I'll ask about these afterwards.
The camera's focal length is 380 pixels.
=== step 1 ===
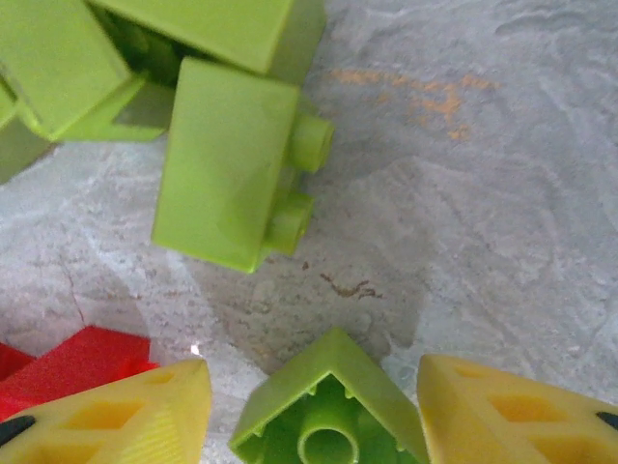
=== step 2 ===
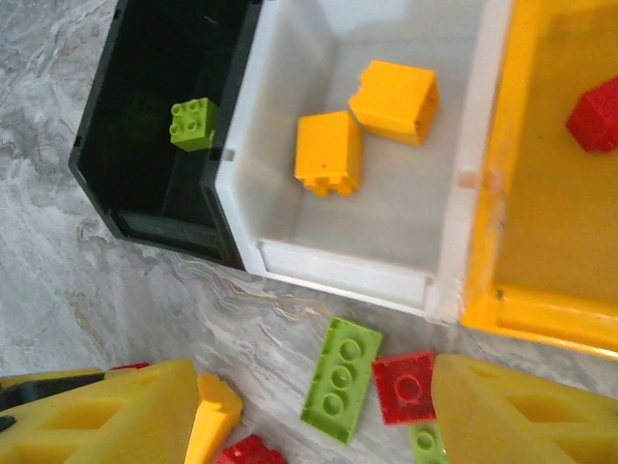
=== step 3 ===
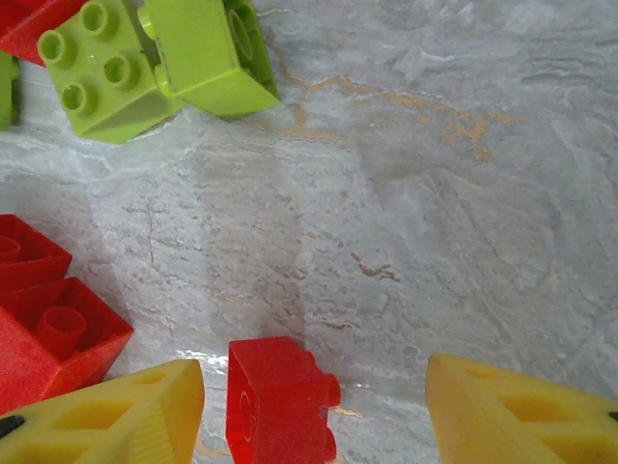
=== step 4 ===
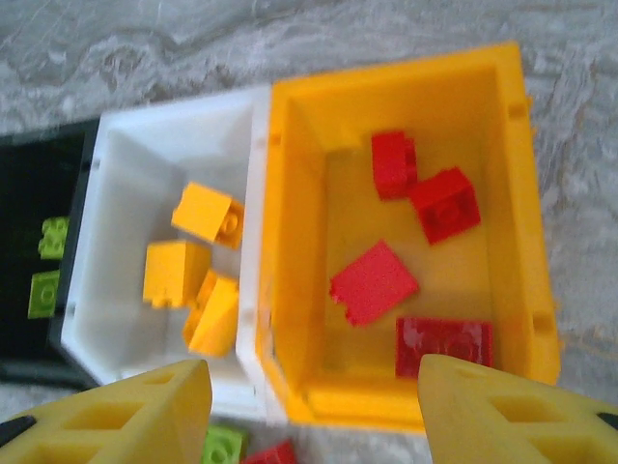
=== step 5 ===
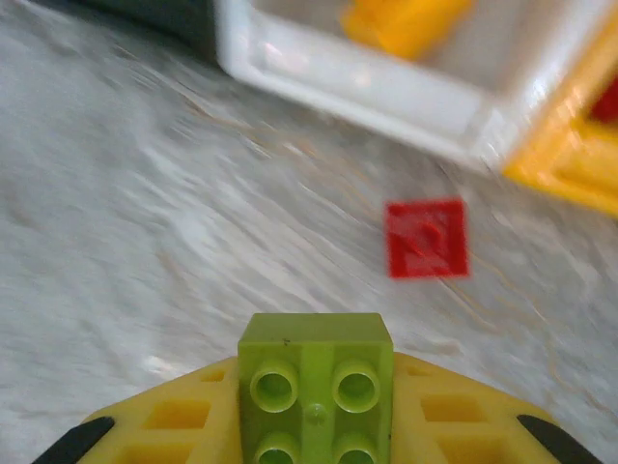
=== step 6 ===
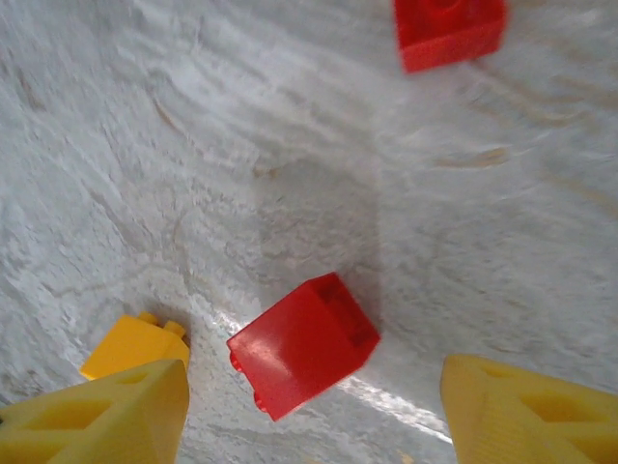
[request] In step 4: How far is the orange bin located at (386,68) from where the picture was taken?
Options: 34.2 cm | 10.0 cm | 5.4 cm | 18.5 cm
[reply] 18.5 cm
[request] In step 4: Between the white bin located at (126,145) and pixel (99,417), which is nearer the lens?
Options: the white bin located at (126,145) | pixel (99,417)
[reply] pixel (99,417)
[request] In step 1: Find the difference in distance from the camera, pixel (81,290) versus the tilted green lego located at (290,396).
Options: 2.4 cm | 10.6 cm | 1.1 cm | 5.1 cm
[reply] 2.4 cm
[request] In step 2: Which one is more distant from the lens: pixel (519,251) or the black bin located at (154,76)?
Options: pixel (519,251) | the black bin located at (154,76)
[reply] the black bin located at (154,76)
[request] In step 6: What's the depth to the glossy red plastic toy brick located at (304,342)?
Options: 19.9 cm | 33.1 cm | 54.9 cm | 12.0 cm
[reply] 12.0 cm
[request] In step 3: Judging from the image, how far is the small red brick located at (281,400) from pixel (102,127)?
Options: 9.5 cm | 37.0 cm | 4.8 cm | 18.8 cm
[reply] 9.5 cm
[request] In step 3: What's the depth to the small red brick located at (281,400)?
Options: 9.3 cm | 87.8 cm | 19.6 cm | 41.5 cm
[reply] 9.3 cm
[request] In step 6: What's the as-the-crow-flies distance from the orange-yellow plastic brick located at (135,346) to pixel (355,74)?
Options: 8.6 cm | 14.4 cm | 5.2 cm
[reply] 14.4 cm
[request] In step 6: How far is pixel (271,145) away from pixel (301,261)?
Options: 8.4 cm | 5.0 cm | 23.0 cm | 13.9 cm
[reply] 5.0 cm
